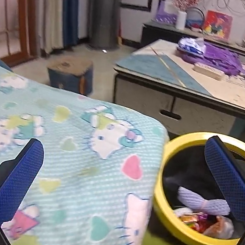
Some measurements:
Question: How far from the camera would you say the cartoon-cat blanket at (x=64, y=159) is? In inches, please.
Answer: The depth is 10.5 in.

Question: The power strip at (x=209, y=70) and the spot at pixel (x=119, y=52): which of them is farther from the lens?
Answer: I think the spot at pixel (x=119, y=52).

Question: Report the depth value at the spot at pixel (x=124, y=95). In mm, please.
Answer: I'd estimate 976 mm.

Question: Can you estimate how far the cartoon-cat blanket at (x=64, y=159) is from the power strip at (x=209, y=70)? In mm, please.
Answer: approx 872 mm

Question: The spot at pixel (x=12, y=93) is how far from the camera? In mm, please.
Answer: Its depth is about 378 mm.

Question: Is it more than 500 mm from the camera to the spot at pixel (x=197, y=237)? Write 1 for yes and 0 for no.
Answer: 0

